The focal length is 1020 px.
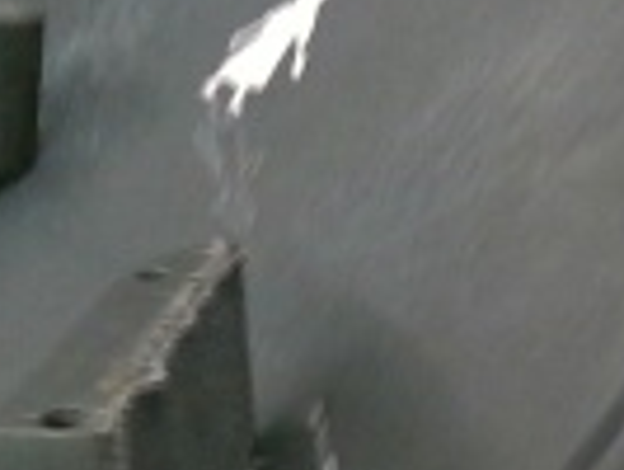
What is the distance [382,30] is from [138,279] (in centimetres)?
5.1

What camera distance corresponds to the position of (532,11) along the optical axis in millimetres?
113

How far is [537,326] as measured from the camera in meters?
0.088

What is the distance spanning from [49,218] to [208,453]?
0.061 m

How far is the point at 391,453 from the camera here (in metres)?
0.088

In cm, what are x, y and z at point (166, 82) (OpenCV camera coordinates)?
(-2.0, -2.2, 15.2)

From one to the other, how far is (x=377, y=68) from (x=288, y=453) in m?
0.049

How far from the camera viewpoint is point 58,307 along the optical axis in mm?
121

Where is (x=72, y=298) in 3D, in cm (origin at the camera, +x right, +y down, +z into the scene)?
(-2.6, 0.7, 12.0)

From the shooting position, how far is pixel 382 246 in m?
0.100

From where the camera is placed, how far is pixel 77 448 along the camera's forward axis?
67mm

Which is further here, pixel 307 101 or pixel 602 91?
pixel 307 101

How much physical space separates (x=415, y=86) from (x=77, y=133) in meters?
0.060

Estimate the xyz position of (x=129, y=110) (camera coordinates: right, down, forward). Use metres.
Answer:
(-0.025, -0.018, 0.152)

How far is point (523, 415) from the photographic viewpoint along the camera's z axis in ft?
0.276

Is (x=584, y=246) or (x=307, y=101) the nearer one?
(x=584, y=246)

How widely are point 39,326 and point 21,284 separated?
1.0 cm

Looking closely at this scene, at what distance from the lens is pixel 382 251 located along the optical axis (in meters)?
0.100

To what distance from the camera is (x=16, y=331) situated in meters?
0.123

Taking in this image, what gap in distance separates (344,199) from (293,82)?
36 millimetres
